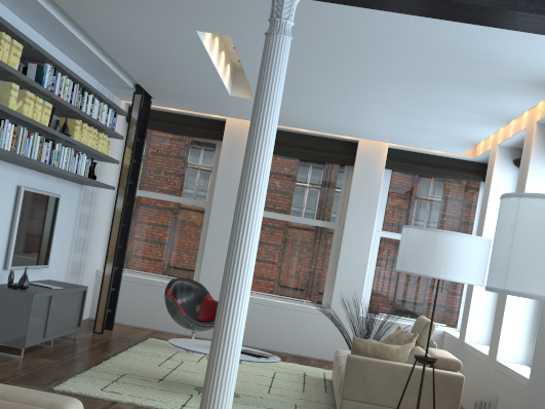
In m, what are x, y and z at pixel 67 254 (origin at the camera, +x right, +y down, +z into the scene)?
(-2.45, 0.59, 10.77)

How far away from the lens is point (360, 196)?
1229 centimetres

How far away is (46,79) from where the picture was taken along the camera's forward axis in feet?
25.9

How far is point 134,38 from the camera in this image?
8084 millimetres

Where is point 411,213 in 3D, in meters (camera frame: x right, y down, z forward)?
(1.91, 0.12, 12.61)

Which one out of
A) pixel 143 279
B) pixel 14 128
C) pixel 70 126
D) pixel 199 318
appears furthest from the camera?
pixel 143 279

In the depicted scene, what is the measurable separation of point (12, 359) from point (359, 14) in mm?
4410

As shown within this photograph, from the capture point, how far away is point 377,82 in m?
8.24

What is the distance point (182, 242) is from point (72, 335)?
2739 mm

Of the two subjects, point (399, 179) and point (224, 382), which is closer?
point (224, 382)

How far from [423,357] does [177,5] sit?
3311 mm

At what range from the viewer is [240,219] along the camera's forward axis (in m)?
5.24

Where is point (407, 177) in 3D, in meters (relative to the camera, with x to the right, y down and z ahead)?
(1.87, -0.37, 12.64)

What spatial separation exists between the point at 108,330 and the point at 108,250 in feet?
3.75

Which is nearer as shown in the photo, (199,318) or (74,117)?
(74,117)

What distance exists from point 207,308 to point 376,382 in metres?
3.65

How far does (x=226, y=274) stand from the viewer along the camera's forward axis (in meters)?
5.25

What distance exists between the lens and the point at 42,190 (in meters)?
9.43

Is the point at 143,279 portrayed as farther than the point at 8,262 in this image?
Yes

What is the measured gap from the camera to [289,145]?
41.3 ft

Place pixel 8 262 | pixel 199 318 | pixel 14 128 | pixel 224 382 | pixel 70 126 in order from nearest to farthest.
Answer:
pixel 224 382
pixel 14 128
pixel 8 262
pixel 70 126
pixel 199 318

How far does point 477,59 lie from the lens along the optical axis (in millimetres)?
6766

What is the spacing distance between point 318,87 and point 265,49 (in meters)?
3.69
